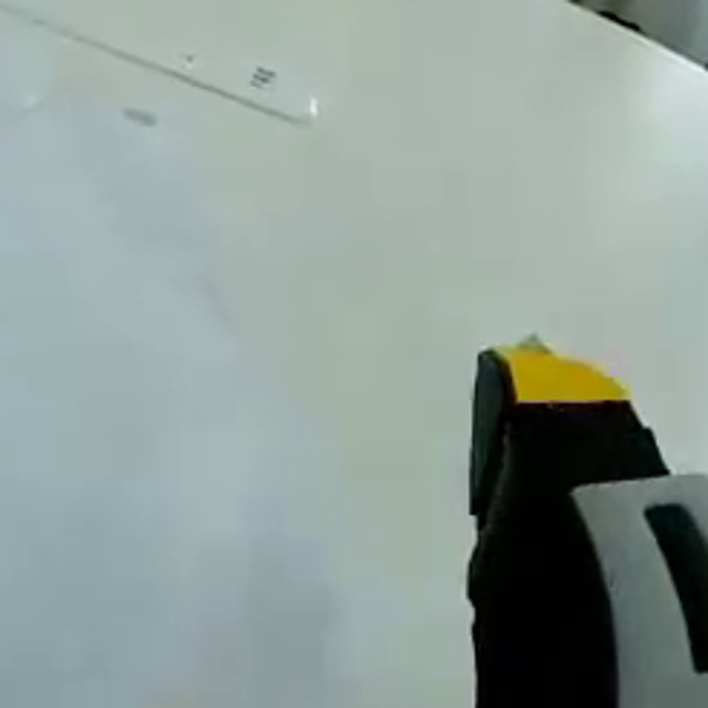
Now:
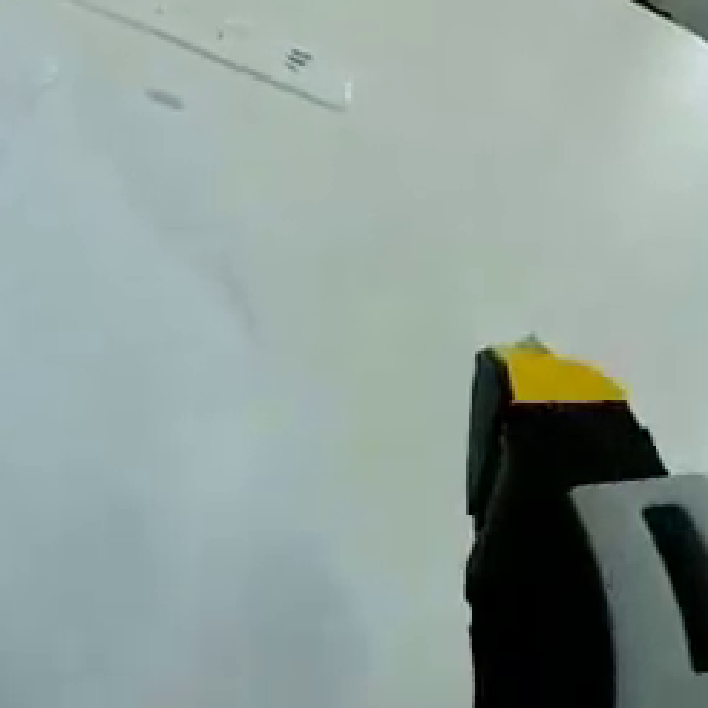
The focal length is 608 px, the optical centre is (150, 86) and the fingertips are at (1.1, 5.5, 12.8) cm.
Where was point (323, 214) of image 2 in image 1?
[291, 221]
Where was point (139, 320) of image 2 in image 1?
[120, 323]
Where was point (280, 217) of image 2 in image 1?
[250, 224]
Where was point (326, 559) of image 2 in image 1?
[318, 564]
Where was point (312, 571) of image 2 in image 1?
[304, 575]
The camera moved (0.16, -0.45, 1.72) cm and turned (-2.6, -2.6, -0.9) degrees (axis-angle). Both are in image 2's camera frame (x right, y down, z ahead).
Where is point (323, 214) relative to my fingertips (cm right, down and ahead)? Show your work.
In image 1: (291, 221)
Lens distortion: small
Corrected for the turn = (291, 221) rotated by (2.6, 2.6, 0.9) degrees = (317, 196)
Disparity in y = 196 - 214 = -18 px
Pixels from centre = 196 - 86 = 110 px
Depth = (focal length * move down - pixels from centre * move ahead) / disparity = (608 * (-0.45) - 110 * 1.72) / (-18) = (-273.6 - 189.2) / (-18) = -462.8 / (-18) = 25.7 cm
Right of the camera ≈ 7.7 cm
Down from the camera ≈ 5.7 cm
Offset = (right, down, depth) - fingertips = (7.7, 5.7, 25.7) - (1.1, 5.5, 12.8) = (6.6, 0.2, 12.9) cm
Would closing now pinch that exact spot? no
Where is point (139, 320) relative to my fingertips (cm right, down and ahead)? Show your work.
In image 1: (120, 323)
Lens distortion: small
Corrected for the turn = (120, 323) rotated by (2.6, 2.6, 0.9) degrees = (144, 291)
Disparity in y = 291 - 320 = -29 px
Pixels from centre = 291 - 86 = 205 px
Depth = (focal length * move down - pixels from centre * move ahead) / disparity = (608 * (-0.45) - 205 * 1.72) / (-29) = (-273.6 - 352.6) / (-29) = -626.2 / (-29) = 21.6 cm
Right of the camera ≈ -0.4 cm
Down from the camera ≈ 8.8 cm
Offset = (right, down, depth) - fingertips = (-0.4, 8.8, 21.6) - (1.1, 5.5, 12.8) = (-1.5, 3.3, 8.8) cm
Would closing now pinch that exact spot? no
